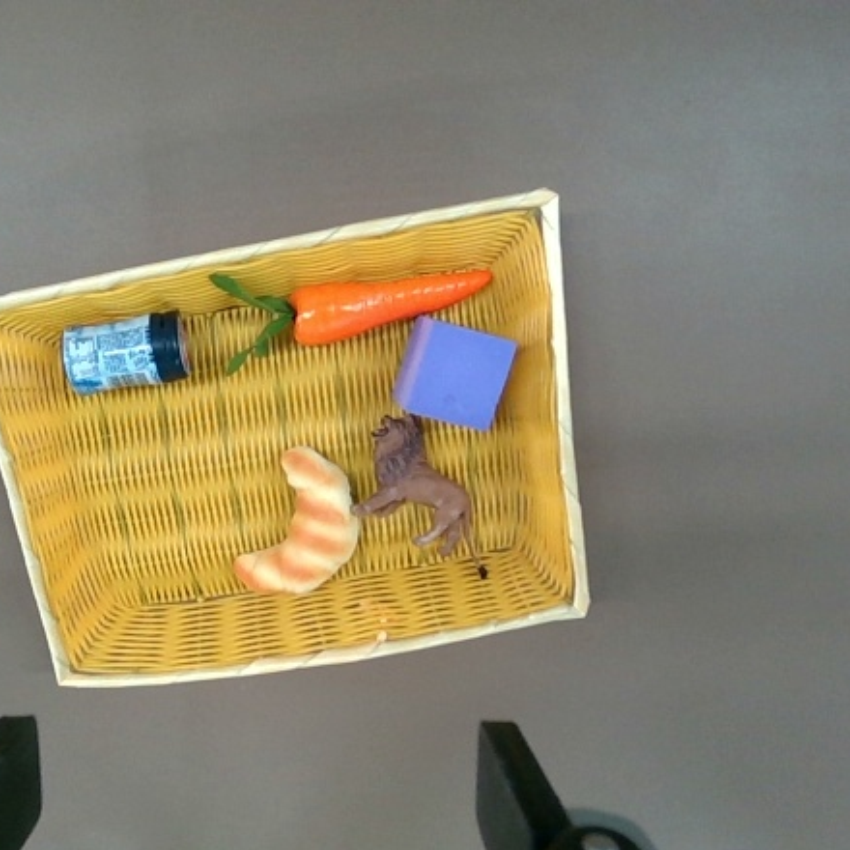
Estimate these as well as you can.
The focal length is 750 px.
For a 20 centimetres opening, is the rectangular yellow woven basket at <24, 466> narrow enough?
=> No.
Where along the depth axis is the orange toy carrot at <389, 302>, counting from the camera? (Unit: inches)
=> Roughly 20.0 inches.
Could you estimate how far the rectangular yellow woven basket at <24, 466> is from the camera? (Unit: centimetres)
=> About 51.9 centimetres.
